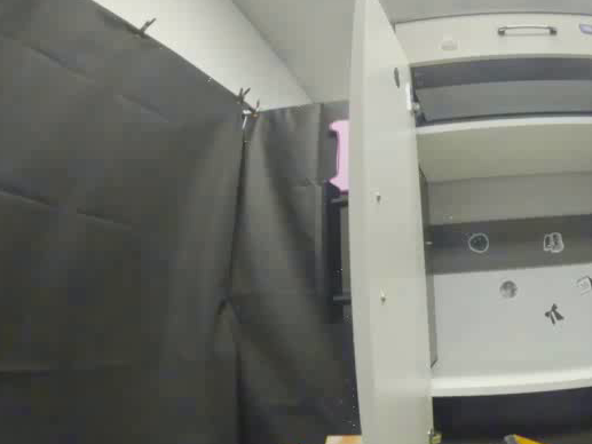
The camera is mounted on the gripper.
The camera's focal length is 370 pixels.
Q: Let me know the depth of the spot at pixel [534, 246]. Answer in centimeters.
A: 66.3 centimeters
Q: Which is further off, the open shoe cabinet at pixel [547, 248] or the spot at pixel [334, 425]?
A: The spot at pixel [334, 425]
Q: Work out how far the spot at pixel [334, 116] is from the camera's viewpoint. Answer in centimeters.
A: 144.8 centimeters
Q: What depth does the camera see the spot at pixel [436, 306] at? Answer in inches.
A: 29.7 inches
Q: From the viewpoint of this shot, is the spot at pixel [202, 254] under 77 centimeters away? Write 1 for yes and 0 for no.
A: 0
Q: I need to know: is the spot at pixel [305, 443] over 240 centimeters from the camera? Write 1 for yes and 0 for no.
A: 0
